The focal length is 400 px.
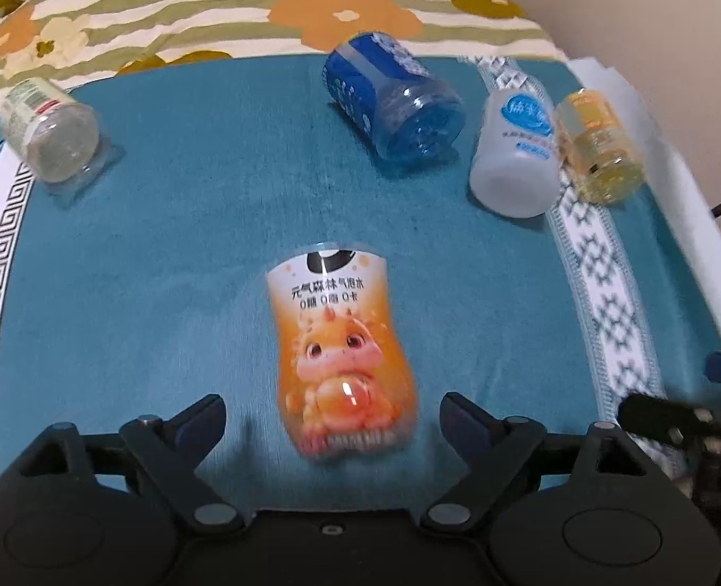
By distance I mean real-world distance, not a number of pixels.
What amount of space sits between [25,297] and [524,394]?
12.70 inches

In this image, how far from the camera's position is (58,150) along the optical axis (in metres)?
0.200

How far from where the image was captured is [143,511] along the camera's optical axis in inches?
2.11

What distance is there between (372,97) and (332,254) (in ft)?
0.396

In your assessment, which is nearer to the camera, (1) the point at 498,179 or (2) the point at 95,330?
(2) the point at 95,330

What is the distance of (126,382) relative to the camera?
187mm

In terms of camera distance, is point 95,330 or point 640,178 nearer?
point 95,330

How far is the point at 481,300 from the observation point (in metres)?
0.233

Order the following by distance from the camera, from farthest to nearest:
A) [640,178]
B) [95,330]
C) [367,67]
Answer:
[640,178], [367,67], [95,330]

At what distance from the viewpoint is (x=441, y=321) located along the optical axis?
225 millimetres

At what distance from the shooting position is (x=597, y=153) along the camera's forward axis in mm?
245

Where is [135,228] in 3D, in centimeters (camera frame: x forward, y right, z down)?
(22.2, -14.2, -4.3)

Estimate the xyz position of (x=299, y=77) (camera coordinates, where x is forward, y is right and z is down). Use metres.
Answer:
(0.292, -0.048, -0.179)

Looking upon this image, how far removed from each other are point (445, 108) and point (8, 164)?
355mm

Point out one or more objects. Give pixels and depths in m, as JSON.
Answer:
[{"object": "floral striped blanket", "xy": [233, 5], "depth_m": 0.621}, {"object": "orange cup", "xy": [342, 356], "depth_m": 0.150}, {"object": "teal cloth", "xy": [207, 218], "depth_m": 0.231}]

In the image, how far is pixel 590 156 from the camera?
0.821 feet

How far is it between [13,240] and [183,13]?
2.224ft

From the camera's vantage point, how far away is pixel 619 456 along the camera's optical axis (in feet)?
0.260
